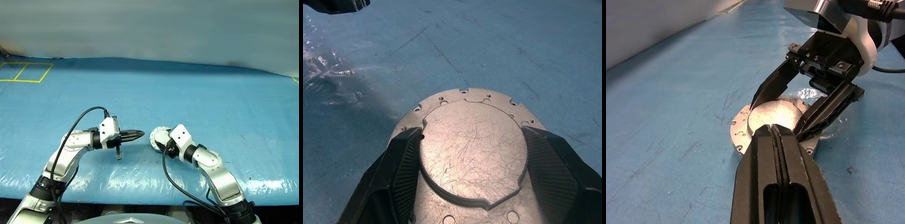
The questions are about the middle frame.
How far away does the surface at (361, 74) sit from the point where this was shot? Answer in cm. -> 18.5 centimetres
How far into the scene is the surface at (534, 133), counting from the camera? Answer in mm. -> 90 millimetres
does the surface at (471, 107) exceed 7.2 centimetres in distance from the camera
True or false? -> True
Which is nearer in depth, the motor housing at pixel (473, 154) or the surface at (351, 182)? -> The motor housing at pixel (473, 154)
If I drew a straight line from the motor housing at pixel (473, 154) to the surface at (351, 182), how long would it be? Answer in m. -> 0.089 metres
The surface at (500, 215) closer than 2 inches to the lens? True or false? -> False
